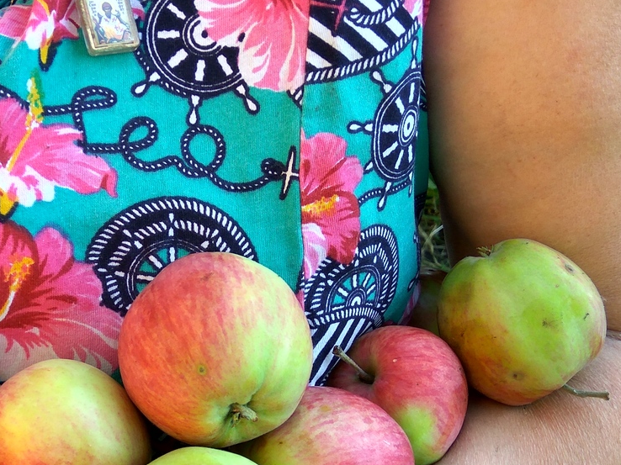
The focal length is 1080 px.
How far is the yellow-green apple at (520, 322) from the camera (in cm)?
47.5
